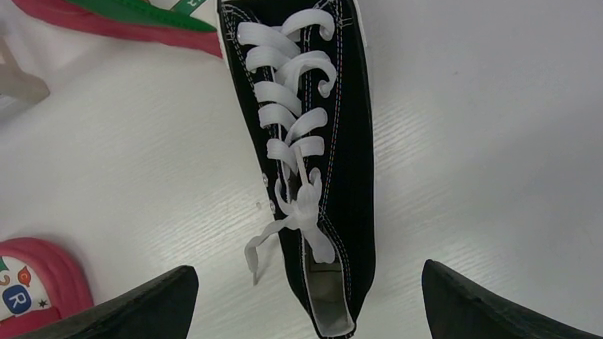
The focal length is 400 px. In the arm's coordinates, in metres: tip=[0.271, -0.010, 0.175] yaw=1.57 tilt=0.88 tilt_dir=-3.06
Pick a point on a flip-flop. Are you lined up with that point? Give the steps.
Flip-flop: at (43, 283)
Where the gripper would land, going straight down: (327, 254)
Error right in the image ≈ -0.216 m
Error up in the image ≈ -0.023 m
Image right, in the arm's axes = (cos(yaw), sin(yaw)) = (cos(1.57), sin(1.57)) = (0.001, 1.000)
Image up, in the arm's axes = (-sin(yaw), cos(yaw)) = (-1.000, 0.001)
Move = error right × image right + error up × image up = -0.216 × (0.001, 1.000) + (-0.023) × (-1.000, 0.001) = (0.023, -0.216) m
Goal = tip + move = (0.271, -0.010) + (0.023, -0.216) = (0.294, -0.226) m
Distance to move = √(0.023² + (-0.216)²) = 0.217 m
Lined up (within 0.02 m)? 0.217 ≥ 0.02, so no
